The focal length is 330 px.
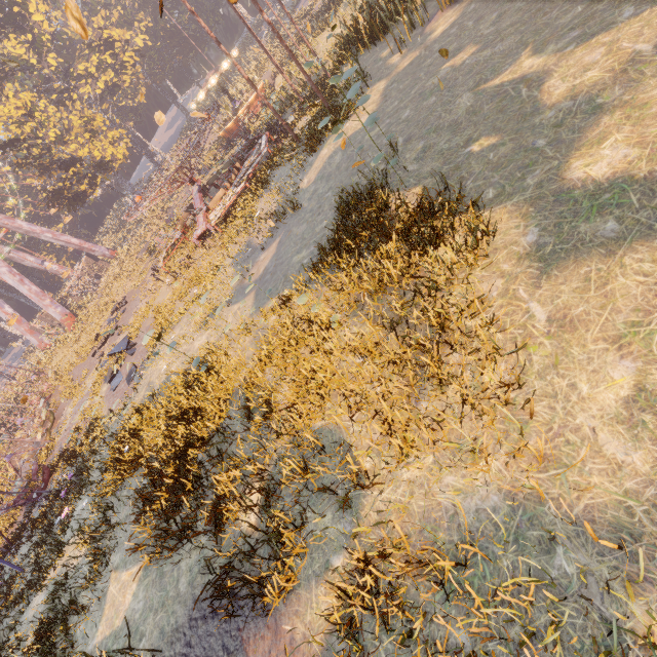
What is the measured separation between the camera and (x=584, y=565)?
9.60 ft

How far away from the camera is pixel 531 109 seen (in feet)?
20.5

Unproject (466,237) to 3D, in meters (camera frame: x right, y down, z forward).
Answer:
(2.30, -1.51, 5.48)

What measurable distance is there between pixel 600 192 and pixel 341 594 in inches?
251

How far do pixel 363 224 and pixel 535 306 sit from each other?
409cm

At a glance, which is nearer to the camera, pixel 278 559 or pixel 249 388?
pixel 278 559

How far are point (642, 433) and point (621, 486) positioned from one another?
1.73 ft

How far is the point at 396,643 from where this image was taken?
10.6ft

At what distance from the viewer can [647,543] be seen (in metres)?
2.74

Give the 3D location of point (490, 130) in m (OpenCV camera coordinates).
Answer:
(3.32, -4.06, 6.74)

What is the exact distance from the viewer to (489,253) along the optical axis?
17.1ft

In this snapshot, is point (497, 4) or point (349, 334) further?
point (497, 4)

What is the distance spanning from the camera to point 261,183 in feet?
56.6

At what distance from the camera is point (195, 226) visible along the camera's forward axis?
25.8m

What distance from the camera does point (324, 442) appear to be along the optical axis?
5.52m

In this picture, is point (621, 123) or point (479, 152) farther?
point (479, 152)

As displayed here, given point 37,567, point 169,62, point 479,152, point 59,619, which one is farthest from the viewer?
point 169,62

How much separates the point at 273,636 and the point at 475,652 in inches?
111

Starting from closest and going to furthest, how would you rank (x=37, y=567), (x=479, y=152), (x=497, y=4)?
(x=479, y=152) < (x=497, y=4) < (x=37, y=567)

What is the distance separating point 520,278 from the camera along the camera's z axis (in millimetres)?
4633

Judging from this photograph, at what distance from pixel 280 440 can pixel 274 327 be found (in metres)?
3.07

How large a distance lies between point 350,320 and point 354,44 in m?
18.0

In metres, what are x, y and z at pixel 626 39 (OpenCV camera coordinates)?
(5.08, -4.92, 5.59)
